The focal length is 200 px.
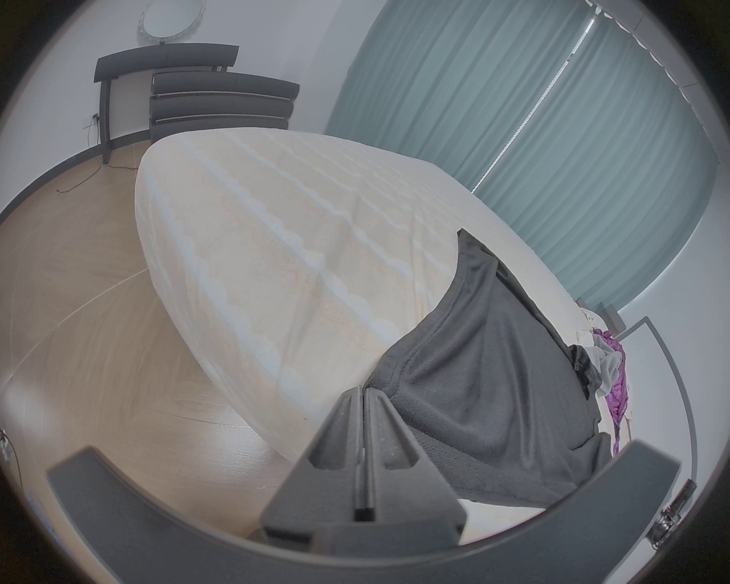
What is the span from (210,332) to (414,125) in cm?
194.0

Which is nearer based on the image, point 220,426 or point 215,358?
point 215,358

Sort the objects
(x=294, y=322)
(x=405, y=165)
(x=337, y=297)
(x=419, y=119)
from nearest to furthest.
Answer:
1. (x=294, y=322)
2. (x=337, y=297)
3. (x=405, y=165)
4. (x=419, y=119)

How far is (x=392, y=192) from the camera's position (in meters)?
0.35

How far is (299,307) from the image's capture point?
13.4cm

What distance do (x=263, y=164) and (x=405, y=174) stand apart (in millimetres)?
426

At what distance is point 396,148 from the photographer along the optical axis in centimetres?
150.7

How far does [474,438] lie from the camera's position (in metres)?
0.11

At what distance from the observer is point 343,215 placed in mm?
222

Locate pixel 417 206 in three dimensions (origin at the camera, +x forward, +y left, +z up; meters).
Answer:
(0.359, -0.104, 0.167)

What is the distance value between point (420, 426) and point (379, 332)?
72 millimetres

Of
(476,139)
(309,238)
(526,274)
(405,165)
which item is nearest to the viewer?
(309,238)

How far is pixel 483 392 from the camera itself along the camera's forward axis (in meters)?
0.15

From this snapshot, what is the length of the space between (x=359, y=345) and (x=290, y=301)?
0.190ft

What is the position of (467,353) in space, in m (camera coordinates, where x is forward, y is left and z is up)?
(0.167, -0.097, -0.058)

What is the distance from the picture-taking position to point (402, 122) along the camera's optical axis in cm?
136.0

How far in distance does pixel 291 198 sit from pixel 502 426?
30.9 cm

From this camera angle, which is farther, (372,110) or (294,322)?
(372,110)

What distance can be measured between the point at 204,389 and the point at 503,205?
1935mm

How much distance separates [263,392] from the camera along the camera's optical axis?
4.50 inches

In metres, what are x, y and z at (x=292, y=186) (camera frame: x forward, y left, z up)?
(0.217, 0.088, 0.129)

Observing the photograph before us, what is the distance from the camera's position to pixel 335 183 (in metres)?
0.27

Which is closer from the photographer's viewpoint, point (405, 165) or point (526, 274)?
point (526, 274)
